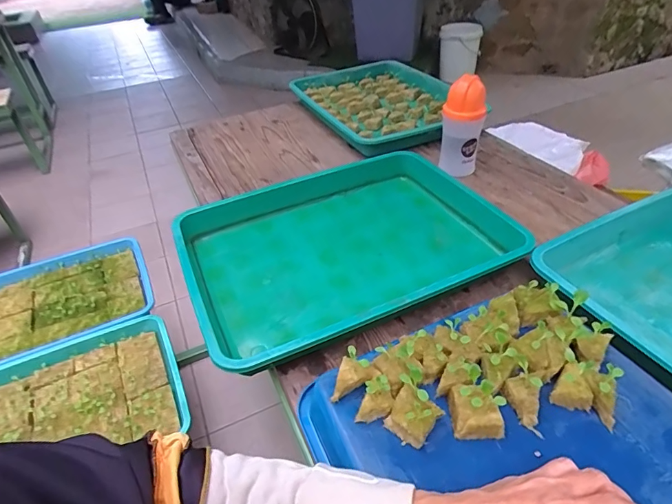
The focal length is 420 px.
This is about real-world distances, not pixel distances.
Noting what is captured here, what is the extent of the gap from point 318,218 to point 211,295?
0.211 meters

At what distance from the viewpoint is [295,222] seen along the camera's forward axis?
663 millimetres

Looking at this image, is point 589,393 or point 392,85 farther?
point 392,85

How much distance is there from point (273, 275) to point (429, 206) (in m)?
0.274

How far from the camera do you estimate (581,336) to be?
1.263 feet

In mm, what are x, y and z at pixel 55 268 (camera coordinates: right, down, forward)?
(-701, 42, 1053)

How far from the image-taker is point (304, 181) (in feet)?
2.222

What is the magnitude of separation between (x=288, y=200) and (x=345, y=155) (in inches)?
8.81

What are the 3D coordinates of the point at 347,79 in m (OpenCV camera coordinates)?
(0.029, -0.435, 1.063)

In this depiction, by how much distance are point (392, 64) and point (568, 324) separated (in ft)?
2.887

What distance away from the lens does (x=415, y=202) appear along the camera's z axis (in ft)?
2.233

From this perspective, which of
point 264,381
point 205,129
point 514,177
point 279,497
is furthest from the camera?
point 264,381

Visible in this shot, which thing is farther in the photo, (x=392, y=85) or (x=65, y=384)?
(x=392, y=85)

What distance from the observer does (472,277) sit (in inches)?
19.21

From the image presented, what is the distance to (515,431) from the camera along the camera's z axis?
1.141 ft

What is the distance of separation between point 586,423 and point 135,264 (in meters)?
1.001

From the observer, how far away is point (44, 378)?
0.794 m

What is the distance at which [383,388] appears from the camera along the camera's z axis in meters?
0.351

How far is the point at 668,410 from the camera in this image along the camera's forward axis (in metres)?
0.351

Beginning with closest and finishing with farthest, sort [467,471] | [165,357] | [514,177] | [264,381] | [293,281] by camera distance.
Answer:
[467,471], [293,281], [514,177], [165,357], [264,381]

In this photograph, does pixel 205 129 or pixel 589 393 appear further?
pixel 205 129

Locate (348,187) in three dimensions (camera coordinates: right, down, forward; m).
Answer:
(0.020, -0.108, 0.706)

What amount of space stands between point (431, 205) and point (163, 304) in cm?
126.0
